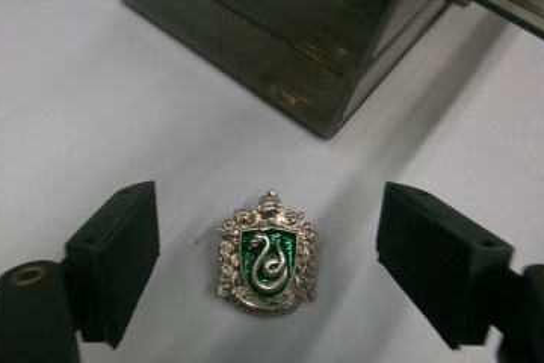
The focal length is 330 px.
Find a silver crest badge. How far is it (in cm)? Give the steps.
Location: (265, 260)
Endpoints: (265, 314), (268, 191)
Span in the image = sqrt((268 - 265)^2 + (314 - 191)^2) = 123 px
True span: about 4.0 cm
Depth = focal length * true span / span in the image = 330 * 4.0 / 123 = 10.7 cm
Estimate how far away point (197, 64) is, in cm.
15.6
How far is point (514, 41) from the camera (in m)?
0.18
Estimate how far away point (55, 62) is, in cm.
15.4
